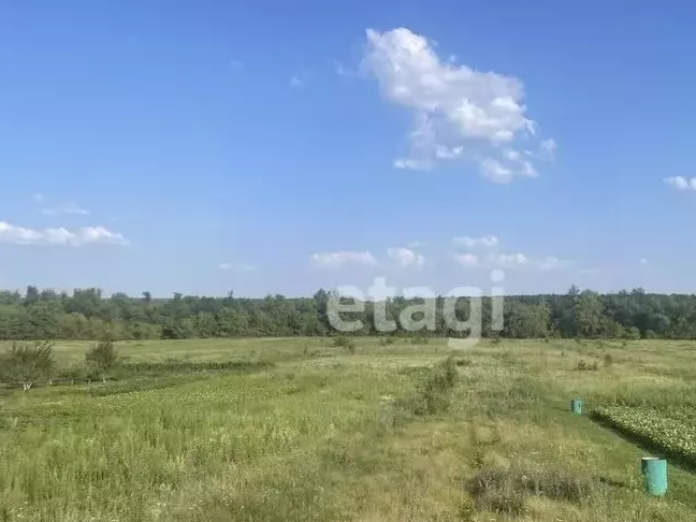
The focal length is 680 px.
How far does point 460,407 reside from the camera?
2252cm

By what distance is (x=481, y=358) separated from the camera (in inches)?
2193

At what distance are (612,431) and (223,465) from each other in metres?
12.4

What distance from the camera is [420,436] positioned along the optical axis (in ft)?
55.0

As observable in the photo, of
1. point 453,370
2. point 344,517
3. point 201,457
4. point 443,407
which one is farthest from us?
point 453,370

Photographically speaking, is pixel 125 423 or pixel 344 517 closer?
pixel 344 517

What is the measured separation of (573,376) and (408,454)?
86.3ft

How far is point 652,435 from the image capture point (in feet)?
58.8

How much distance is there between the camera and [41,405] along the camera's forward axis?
1162 inches

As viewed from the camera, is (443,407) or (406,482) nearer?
(406,482)

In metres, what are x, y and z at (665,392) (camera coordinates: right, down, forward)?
(14.04, 5.83, 28.49)

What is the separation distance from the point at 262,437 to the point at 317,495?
19.5 ft

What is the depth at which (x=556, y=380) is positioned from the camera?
35.1 meters

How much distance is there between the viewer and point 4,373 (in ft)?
149

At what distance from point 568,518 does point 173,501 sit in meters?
5.73

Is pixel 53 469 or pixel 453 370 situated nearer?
pixel 53 469

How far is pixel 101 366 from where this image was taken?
51.4m

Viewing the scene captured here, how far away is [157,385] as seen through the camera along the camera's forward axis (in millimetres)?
41785

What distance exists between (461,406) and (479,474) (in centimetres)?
1122

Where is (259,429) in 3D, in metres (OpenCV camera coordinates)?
(-2.24, 4.33, 17.41)

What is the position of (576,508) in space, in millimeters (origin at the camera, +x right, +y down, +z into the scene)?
(3317, 3611, 9379)

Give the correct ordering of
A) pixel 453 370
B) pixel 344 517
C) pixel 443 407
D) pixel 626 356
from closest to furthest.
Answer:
pixel 344 517 < pixel 443 407 < pixel 453 370 < pixel 626 356

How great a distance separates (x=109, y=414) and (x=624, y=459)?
15.9m
